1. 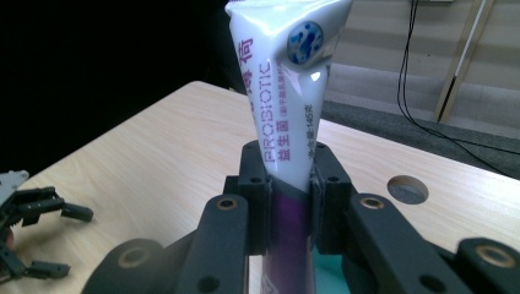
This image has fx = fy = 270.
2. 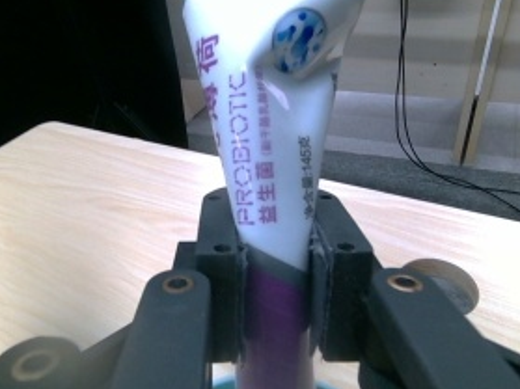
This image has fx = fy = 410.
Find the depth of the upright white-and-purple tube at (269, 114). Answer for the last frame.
Approximately 76 mm

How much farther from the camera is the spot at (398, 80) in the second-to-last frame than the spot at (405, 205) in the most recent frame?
1058 mm

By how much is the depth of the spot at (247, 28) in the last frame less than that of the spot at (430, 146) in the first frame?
1249 mm

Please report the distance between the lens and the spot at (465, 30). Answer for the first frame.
Approximately 1097 mm

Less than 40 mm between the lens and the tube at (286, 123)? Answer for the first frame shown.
No

